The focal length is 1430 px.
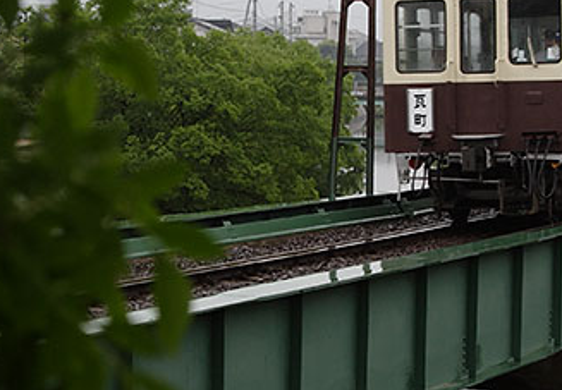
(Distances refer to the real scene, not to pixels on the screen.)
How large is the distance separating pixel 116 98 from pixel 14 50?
38966 mm

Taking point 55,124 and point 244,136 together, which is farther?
point 244,136

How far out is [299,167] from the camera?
141ft

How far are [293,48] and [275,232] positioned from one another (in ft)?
114

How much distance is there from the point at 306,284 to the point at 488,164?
7.20m

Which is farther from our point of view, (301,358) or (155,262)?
(301,358)

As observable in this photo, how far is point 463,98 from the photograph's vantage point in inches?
714

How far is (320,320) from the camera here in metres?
11.5

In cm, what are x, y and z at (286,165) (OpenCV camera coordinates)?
(15, -86, 4225)

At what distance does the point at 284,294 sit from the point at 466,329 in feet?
12.8

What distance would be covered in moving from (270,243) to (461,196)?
114 inches

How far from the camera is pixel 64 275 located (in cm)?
182

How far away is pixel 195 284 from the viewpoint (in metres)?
12.7

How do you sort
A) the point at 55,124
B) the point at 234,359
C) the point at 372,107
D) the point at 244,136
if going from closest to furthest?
the point at 55,124 → the point at 234,359 → the point at 372,107 → the point at 244,136

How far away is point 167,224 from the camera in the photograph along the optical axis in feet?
6.08

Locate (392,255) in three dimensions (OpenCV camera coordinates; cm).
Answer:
(126, 68, 1622)

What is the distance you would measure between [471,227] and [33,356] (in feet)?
56.2

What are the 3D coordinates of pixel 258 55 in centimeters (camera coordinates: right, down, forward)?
(-76, -476, 4896)

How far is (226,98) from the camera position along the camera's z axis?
4148cm

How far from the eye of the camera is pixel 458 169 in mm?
18413

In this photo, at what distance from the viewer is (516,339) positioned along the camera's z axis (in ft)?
50.4

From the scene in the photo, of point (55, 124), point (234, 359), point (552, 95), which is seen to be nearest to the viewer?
point (55, 124)
